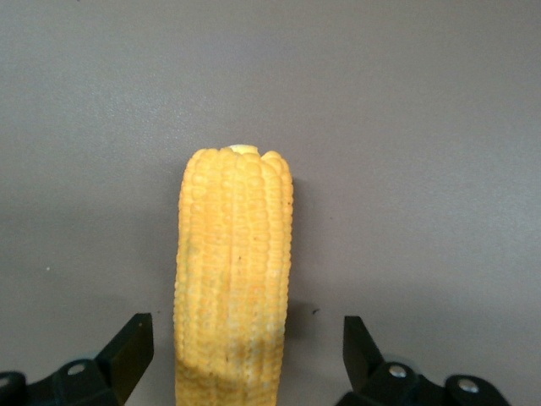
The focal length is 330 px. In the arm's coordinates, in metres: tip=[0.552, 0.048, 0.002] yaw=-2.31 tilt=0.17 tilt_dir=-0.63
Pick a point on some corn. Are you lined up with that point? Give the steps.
Corn: at (235, 203)
Going straight down, the gripper lands at: (251, 323)
Error right in the image ≈ -0.003 m
Error up in the image ≈ 0.058 m
Image right, in the arm's axes = (cos(yaw), sin(yaw)) = (cos(-2.31), sin(-2.31)) = (-0.674, -0.739)
Image up, in the arm's axes = (-sin(yaw), cos(yaw)) = (0.739, -0.674)
Move = error right × image right + error up × image up = -0.003 × (-0.674, -0.739) + 0.058 × (0.739, -0.674) = (0.045, -0.037) m
Goal = tip + move = (0.552, 0.048) + (0.045, -0.037) = (0.597, 0.011) m
Length of the move = √(0.045² + (-0.037)²) = 0.058 m
Lined up (within 0.02 m)? 0.058 ≥ 0.02, so no
